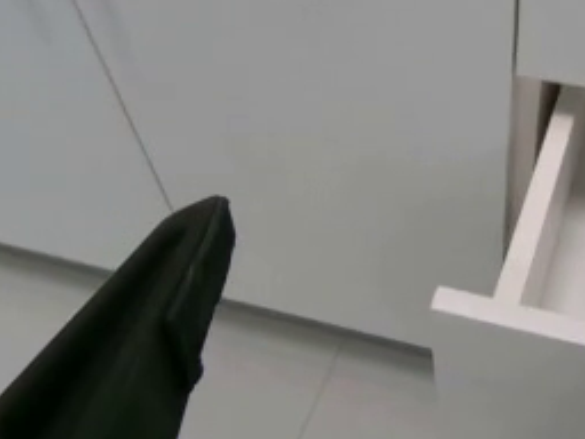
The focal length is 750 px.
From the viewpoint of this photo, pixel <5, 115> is 34.9 inches away.
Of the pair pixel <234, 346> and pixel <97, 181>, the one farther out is pixel <234, 346>.
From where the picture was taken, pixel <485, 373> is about 17.6 inches away.
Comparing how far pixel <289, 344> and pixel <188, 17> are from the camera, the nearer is pixel <188, 17>.
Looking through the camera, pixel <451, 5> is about 21.3 inches away.
